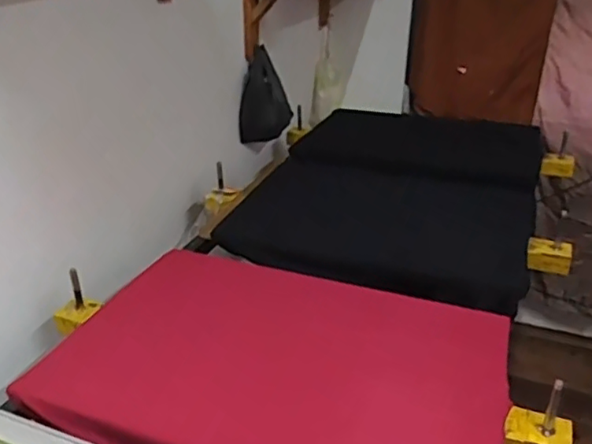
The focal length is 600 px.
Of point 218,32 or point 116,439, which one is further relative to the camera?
point 218,32

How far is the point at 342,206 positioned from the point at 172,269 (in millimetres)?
462

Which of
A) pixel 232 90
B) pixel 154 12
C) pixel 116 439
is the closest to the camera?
pixel 116 439

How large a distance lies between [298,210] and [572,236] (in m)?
1.128

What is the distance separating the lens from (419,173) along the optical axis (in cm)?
137.4

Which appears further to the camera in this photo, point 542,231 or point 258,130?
point 542,231

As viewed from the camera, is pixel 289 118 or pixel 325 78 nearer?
pixel 289 118

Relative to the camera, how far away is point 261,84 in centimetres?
156.4

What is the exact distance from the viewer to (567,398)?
188.4cm

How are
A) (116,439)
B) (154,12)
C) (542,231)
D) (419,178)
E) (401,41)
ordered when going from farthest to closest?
(542,231) > (401,41) > (419,178) > (154,12) > (116,439)

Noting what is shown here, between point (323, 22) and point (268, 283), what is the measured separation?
3.708ft

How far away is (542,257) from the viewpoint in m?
1.156

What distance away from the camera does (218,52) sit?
54.99 inches

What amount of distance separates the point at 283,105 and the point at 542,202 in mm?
919

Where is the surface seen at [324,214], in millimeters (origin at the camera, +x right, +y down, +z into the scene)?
(64, -17, 1350)

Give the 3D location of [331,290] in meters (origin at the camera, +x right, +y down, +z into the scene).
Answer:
(0.060, 0.117, 1.039)

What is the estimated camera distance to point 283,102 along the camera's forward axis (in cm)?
155.6

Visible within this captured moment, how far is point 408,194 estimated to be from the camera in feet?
4.681

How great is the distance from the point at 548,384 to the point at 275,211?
131.4 centimetres

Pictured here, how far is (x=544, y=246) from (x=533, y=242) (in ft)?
0.081

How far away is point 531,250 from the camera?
1.181m

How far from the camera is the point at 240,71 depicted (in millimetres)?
1549

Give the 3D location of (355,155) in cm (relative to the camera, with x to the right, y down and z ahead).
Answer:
(13.8, -15.5, 140.2)
